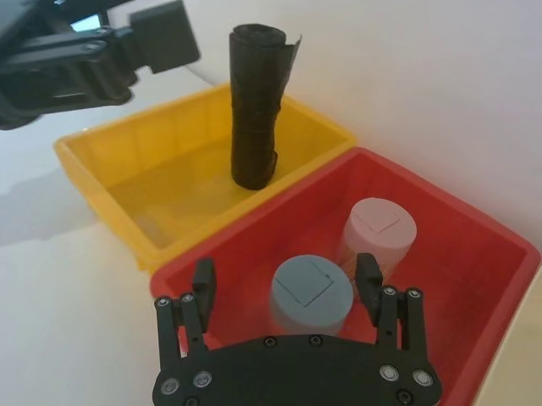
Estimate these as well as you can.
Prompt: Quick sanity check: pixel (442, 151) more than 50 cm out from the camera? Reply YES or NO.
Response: NO

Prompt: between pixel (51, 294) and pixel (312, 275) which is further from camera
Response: pixel (51, 294)

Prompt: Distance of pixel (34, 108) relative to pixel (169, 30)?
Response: 5.4 cm

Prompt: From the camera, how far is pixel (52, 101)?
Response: 11.0 cm

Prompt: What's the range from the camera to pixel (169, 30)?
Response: 10.4 cm

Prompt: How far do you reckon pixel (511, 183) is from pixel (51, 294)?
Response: 39.6 cm

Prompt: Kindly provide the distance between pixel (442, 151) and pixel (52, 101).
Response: 30.9 cm

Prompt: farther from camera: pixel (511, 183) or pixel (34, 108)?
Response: pixel (511, 183)

